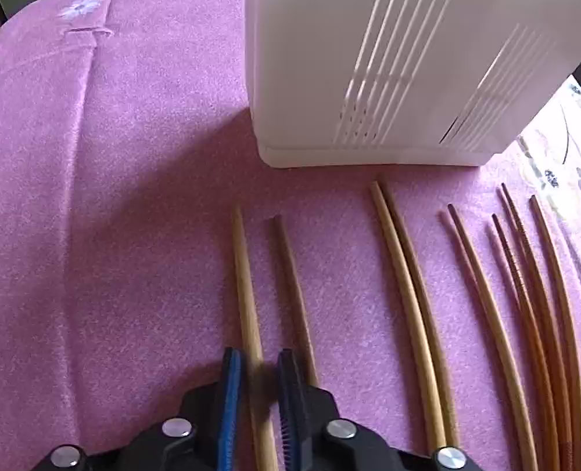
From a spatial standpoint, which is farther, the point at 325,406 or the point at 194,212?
the point at 194,212

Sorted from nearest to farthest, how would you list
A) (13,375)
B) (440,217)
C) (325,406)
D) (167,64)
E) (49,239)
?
(325,406)
(13,375)
(49,239)
(440,217)
(167,64)

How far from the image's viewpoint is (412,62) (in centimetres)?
10.8

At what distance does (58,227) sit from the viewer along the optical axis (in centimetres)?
13.8

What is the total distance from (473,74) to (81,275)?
0.576 feet

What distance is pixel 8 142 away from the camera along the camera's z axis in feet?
0.513

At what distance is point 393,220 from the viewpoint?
158 mm

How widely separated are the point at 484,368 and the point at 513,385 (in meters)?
0.019

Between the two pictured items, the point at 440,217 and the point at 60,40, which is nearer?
the point at 440,217

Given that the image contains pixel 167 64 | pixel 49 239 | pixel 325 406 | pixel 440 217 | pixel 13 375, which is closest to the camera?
pixel 325 406

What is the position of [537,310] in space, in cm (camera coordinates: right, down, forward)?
(13.0, 3.4, 15.0)

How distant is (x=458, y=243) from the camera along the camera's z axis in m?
0.159

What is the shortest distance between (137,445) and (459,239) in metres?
0.157

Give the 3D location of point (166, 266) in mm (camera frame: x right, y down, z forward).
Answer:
(-49, 12, 136)

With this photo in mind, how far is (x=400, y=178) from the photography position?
6.68 inches

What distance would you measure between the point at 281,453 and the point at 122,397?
63 mm

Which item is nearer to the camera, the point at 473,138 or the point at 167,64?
the point at 473,138

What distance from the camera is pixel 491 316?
0.143 metres

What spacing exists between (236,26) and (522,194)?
211mm

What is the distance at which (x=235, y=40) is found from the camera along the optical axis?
0.206m

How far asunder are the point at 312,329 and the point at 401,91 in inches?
3.79

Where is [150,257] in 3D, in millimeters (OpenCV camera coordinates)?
(-57, 8, 137)

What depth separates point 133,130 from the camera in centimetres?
16.5
